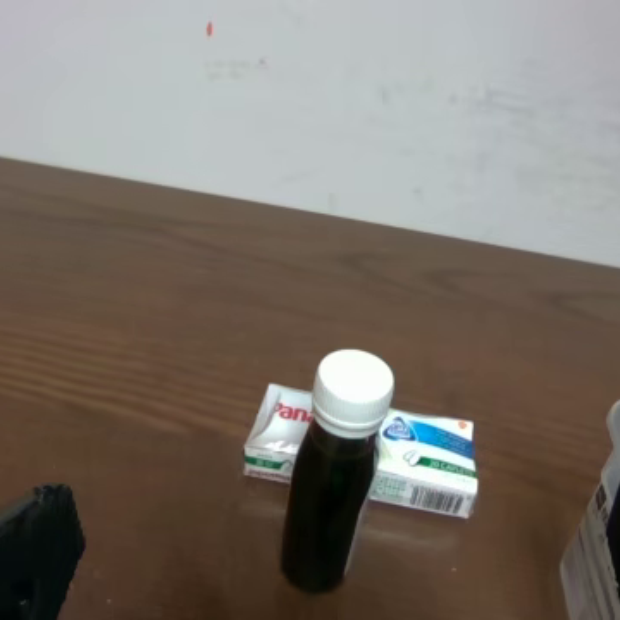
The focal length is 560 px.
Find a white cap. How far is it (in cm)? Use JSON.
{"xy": [352, 393], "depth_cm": 20.4}
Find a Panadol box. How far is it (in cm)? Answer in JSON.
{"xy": [424, 479], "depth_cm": 28.0}
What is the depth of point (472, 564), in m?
0.277
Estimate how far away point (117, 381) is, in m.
0.354
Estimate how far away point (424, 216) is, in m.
0.610
